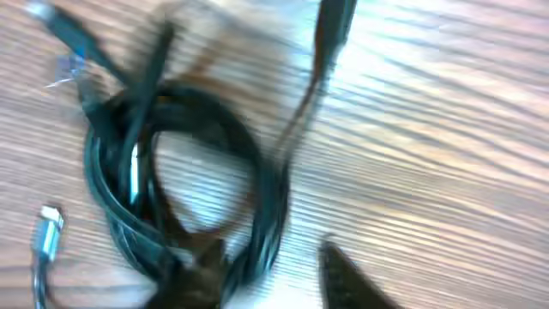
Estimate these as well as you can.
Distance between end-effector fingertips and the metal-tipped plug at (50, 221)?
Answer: 14.6 centimetres.
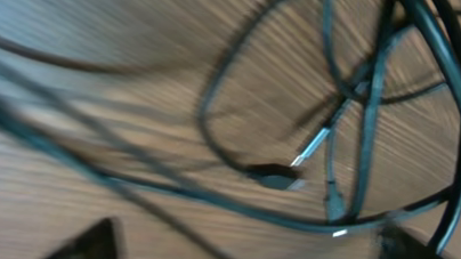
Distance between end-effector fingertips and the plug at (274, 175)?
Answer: 15.2 centimetres.
